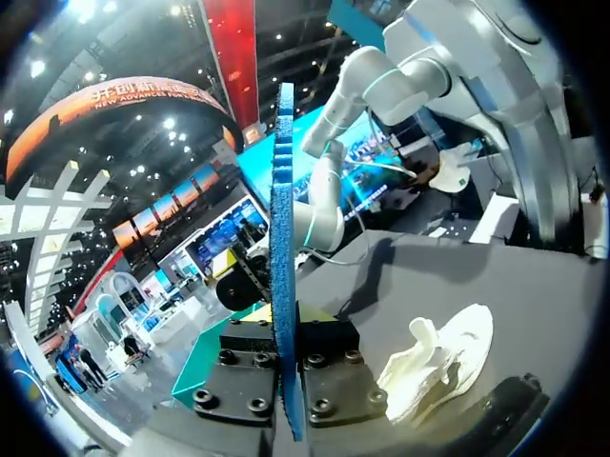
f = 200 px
Pixel (x=248, y=142) or pixel (x=309, y=119): which one is nearer the camera?
a) pixel (x=248, y=142)
b) pixel (x=309, y=119)
b
Check: pixel (x=433, y=202) nearer than 4.4 m to camera?
a) No
b) Yes
b
Depth reading at pixel (x=238, y=333)?
a) 0.08 m
b) 0.05 m
a
I want to know how far pixel (x=160, y=240) is from the camera.
a) 3.49 m
b) 5.99 m
b
Could you tell me how far apart pixel (x=238, y=333) and pixel (x=160, y=240) really are?
a) 3.90 m
b) 7.65 m
b
